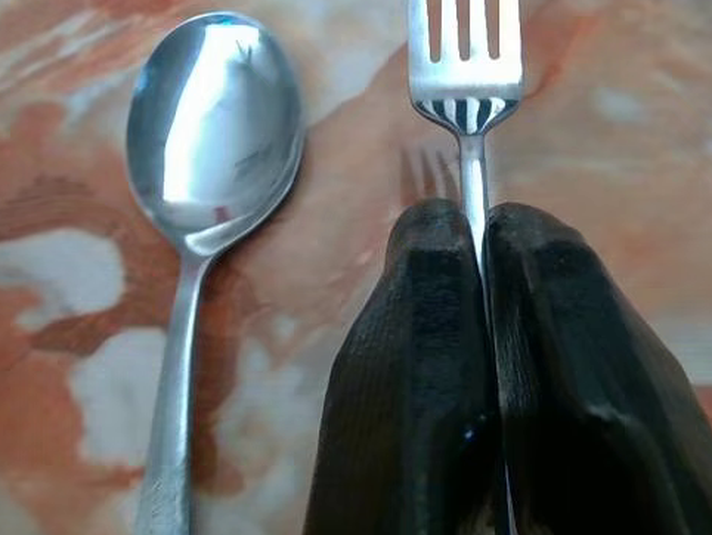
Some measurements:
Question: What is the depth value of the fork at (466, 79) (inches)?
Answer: 5.3 inches

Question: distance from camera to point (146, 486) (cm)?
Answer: 10.9 centimeters

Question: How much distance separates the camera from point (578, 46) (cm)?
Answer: 16.1 centimeters

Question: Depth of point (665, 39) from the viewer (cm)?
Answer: 16.2 centimeters

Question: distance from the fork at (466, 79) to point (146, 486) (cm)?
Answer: 10.6 centimeters

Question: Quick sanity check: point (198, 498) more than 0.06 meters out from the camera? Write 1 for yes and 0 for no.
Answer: 1

